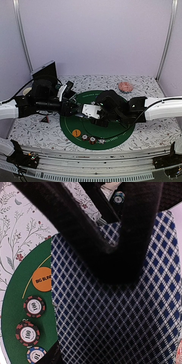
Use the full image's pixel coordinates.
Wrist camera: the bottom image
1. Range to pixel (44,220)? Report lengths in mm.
Roughly 280 mm
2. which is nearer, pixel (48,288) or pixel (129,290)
Pixel (129,290)
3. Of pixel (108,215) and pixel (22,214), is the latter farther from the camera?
Yes
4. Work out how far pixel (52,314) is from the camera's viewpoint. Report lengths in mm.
Roughly 233 mm
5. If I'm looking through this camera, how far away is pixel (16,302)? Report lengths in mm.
Roughly 207 mm
